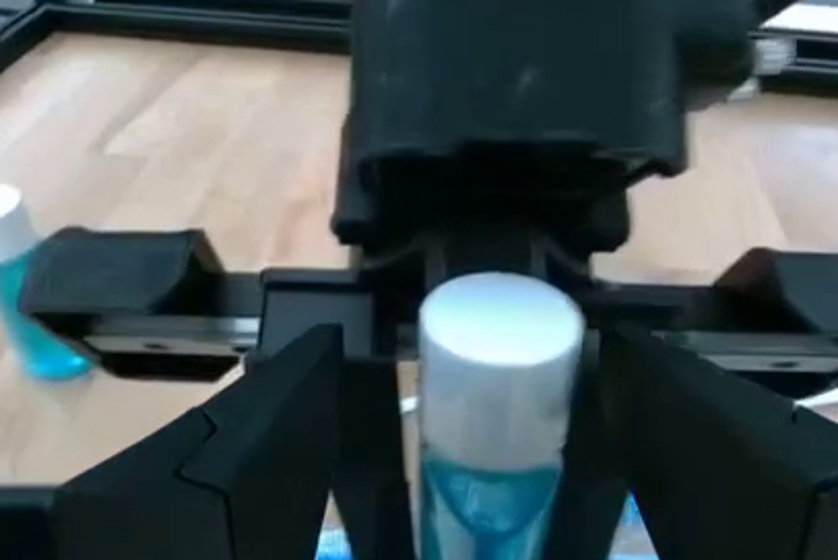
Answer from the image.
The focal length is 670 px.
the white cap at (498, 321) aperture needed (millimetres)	21
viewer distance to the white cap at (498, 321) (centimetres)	9.3
